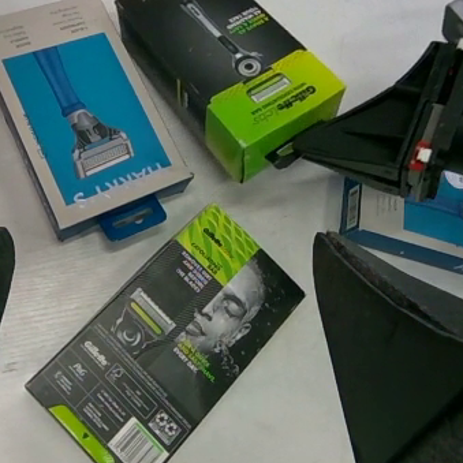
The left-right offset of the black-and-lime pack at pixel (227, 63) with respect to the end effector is 36 millimetres right.
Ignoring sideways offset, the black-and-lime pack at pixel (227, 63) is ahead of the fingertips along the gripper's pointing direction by 255 millimetres.
